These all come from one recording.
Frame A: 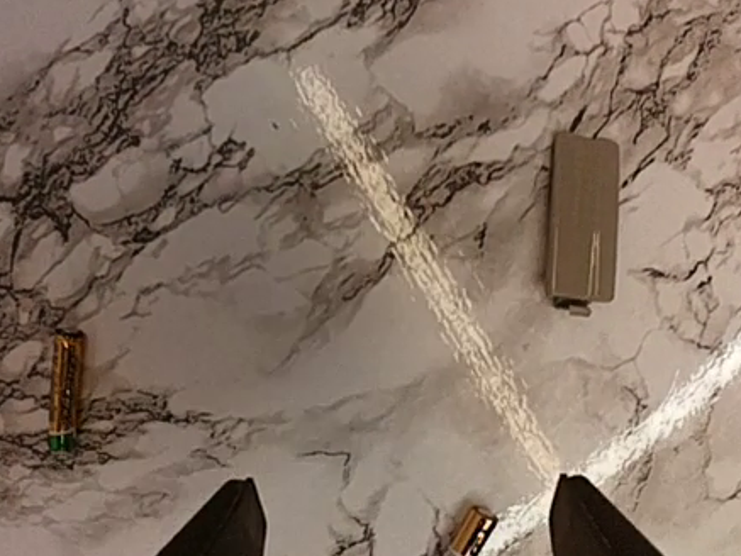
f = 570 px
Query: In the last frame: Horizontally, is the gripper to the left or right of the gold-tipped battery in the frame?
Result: right
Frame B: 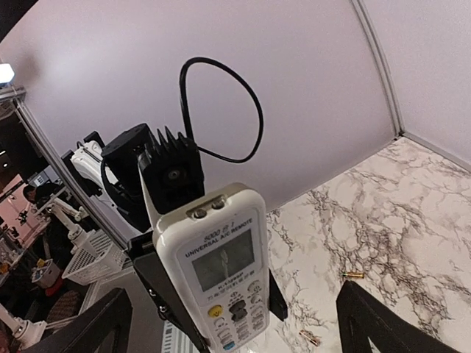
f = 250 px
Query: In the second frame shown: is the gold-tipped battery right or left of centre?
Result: right
